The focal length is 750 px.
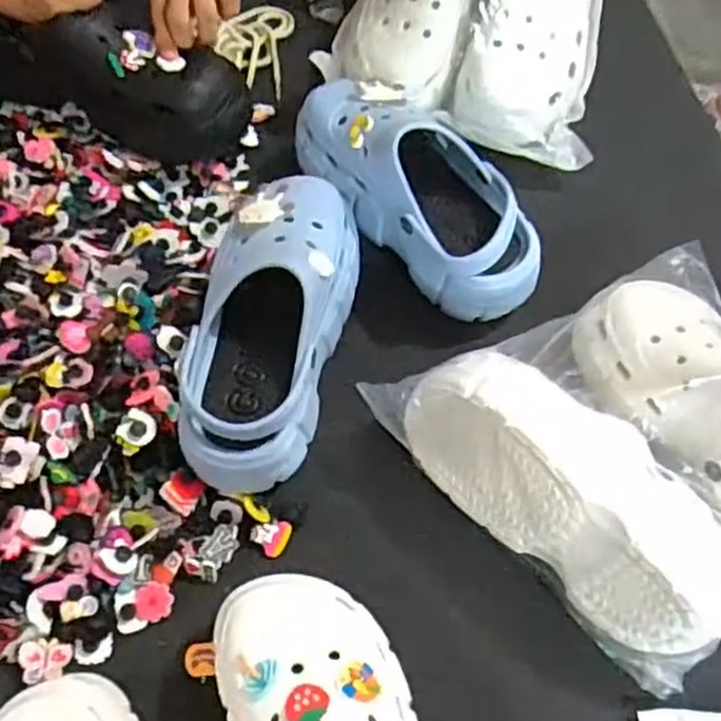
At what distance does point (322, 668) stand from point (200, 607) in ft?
0.425

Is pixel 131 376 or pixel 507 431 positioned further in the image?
pixel 131 376

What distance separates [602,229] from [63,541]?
543mm

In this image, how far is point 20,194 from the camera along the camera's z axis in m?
0.667

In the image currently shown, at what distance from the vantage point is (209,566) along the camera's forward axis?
54.1 centimetres

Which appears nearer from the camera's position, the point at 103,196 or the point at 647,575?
the point at 647,575

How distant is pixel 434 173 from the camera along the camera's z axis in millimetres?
697

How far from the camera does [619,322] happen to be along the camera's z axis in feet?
1.877

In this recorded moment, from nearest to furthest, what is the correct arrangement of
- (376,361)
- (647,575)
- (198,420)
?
1. (647,575)
2. (198,420)
3. (376,361)

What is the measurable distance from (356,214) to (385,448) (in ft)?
0.703

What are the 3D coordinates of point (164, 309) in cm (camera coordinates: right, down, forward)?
(-15.4, -4.0, 59.0)

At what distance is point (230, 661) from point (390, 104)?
0.461 metres

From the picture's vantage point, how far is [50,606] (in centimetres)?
51.9

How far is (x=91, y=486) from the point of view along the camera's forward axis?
1.765 ft

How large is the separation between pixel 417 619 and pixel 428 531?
62 millimetres

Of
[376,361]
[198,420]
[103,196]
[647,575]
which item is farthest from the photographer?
[103,196]

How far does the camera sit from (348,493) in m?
0.571

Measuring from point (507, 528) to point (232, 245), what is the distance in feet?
0.990

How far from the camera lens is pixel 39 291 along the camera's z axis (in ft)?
2.007

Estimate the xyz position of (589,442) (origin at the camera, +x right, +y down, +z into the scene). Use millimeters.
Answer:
(160, 57, 523)

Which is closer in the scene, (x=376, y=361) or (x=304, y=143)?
(x=376, y=361)

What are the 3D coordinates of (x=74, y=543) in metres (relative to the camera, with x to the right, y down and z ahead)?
(-0.208, 0.133, 0.544)

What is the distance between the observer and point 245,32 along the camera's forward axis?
787 millimetres
